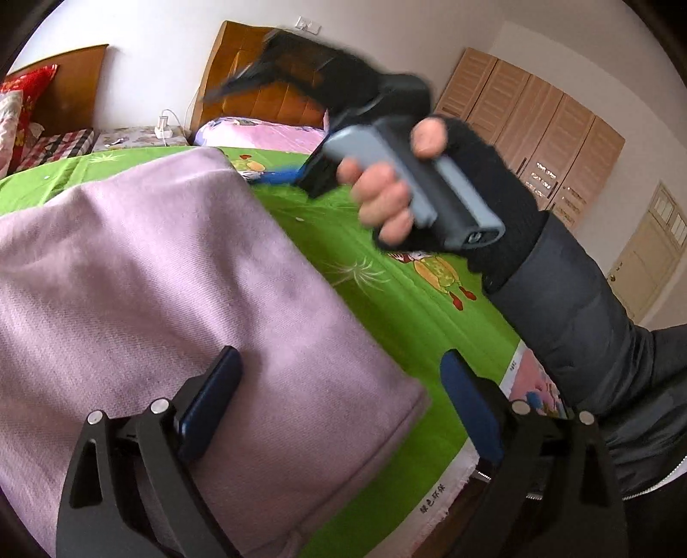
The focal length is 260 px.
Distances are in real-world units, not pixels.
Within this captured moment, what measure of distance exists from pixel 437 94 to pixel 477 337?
3047 millimetres

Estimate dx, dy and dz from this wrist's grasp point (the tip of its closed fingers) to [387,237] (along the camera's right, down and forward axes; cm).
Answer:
(2.8, -6.3, 3.3)

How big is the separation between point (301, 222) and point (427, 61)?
2748 mm

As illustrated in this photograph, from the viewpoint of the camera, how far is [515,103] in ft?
5.622

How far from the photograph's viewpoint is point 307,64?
5.67 inches

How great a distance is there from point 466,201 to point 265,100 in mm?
1560

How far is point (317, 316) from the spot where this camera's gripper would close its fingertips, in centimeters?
2.4

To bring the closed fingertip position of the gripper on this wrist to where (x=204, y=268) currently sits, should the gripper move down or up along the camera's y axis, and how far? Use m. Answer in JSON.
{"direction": "up", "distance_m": 0.043}

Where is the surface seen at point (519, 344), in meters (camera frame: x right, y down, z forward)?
(0.246, 0.085, 0.304)

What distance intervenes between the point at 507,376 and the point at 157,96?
174.8cm

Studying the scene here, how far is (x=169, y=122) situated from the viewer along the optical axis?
1.056m

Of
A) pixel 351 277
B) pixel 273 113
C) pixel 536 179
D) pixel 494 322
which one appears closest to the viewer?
pixel 351 277

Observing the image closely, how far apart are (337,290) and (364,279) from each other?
42 millimetres

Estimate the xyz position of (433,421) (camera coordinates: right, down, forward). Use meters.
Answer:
(0.065, 0.100, 0.165)

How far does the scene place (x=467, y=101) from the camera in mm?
2079

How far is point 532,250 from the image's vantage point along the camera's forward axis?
17.0cm

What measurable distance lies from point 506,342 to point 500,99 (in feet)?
9.130

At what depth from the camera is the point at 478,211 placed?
0.138 m

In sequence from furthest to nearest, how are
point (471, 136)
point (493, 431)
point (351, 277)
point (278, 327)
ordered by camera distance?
point (351, 277) > point (471, 136) > point (278, 327) > point (493, 431)

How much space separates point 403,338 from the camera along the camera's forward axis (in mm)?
223

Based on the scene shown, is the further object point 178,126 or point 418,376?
point 178,126

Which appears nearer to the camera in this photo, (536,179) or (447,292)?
(447,292)

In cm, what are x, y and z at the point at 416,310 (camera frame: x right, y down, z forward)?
(7.5, 2.8, 26.3)

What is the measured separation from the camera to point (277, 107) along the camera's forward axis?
1295 mm

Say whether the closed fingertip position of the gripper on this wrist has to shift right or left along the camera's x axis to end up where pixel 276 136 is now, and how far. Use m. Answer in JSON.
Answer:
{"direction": "left", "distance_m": 0.294}

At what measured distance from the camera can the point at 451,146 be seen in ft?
0.491

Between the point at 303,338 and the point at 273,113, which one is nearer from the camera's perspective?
the point at 303,338
